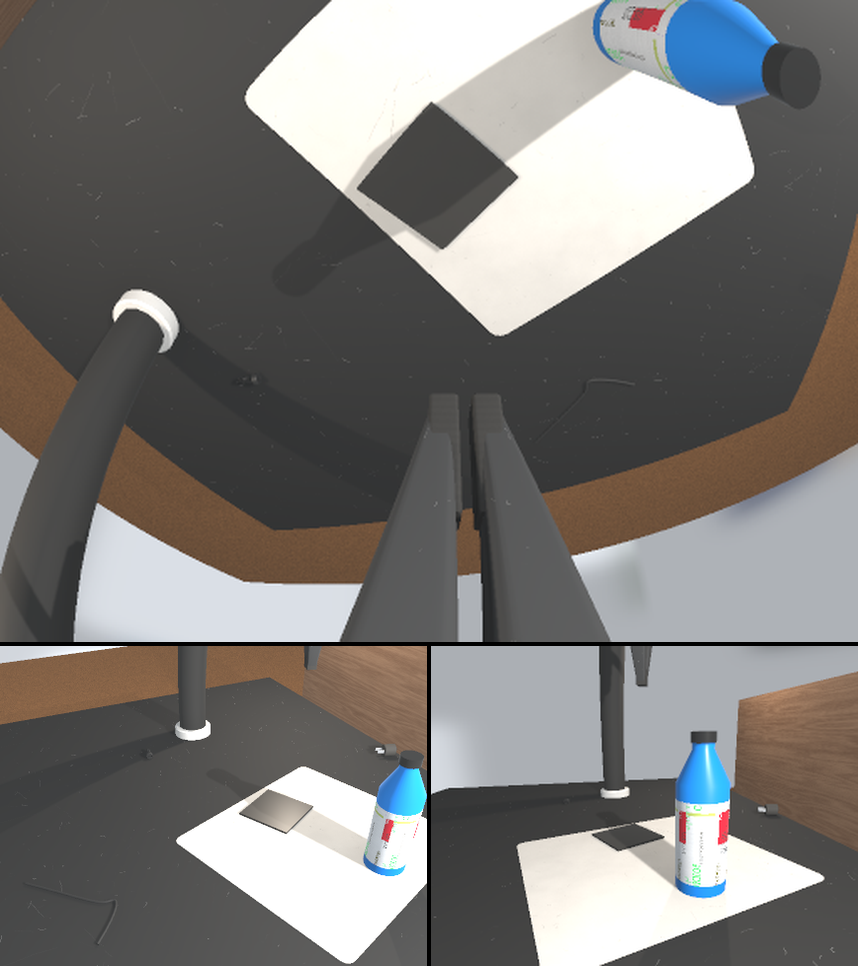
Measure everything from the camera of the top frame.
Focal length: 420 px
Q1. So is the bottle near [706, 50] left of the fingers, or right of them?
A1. right

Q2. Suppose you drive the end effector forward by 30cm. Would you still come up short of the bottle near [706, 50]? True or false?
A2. false

